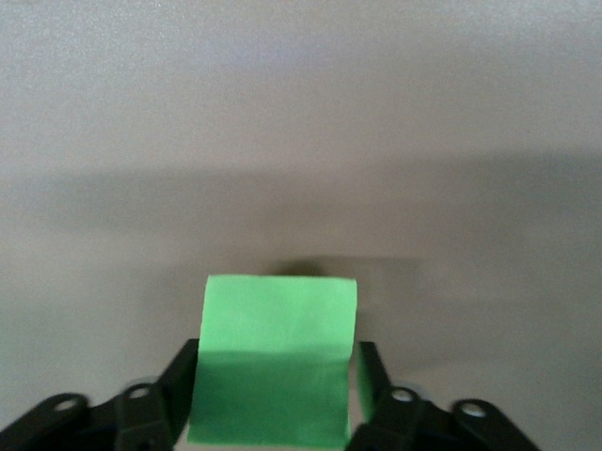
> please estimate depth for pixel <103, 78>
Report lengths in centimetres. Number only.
16.0
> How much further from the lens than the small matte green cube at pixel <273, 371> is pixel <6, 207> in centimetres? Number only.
5.3
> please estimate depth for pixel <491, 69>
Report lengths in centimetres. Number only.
14.9
